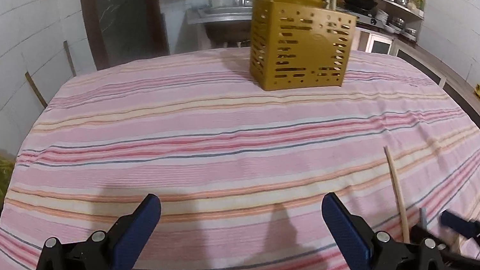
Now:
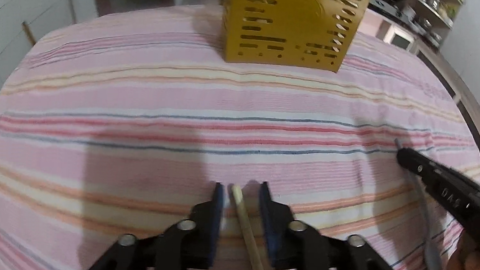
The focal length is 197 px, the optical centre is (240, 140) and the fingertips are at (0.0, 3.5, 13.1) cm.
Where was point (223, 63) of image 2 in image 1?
[264, 91]
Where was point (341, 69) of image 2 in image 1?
[343, 82]
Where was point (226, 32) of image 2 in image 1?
[262, 68]
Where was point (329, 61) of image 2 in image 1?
[335, 78]
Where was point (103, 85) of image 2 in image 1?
[173, 114]
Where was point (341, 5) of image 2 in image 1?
[338, 35]
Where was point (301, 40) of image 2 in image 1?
[315, 66]
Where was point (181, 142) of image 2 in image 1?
[262, 145]
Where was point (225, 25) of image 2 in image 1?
[256, 63]
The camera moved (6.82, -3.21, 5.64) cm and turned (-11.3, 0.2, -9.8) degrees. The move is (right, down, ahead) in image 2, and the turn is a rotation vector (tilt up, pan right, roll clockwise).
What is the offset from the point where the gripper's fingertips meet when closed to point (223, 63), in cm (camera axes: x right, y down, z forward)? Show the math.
In image 1: (264, 91)
Lens distortion: small
Corrected for the turn = (264, 91) rotated by (11.3, -0.2, 9.8) degrees = (277, 53)
Shift in x = 277 - 223 = 54 px
Pixels from centre = 277 - 240 = 37 px
Depth = (focal length * move right - pixels from centre * move ahead) / shift = (197 * 6.82 - 37 * 5.64) / 54 = (1343.54 - 208.68) / 54 = 1134.86 / 54 = 21.0 cm
Right of the camera ≈ -1.9 cm
Down from the camera ≈ -8.7 cm
Offset = (right, down, depth) - fingertips = (-1.9, -8.7, 21.0) - (0.0, 3.5, 13.1) = (-1.9, -12.2, 7.9) cm
Between the fingers? no
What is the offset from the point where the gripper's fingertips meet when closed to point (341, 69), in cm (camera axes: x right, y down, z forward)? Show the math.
In image 1: (343, 82)
Lens distortion: too large to triangulate
Depth by eye ≈ 23.4 cm
Right of the camera ≈ 14.1 cm
Down from the camera ≈ -9.9 cm
Offset = (right, down, depth) - fingertips = (14.1, -9.9, 23.4) - (0.0, 3.5, 13.1) = (14.1, -13.4, 10.3) cm
Between the fingers? no
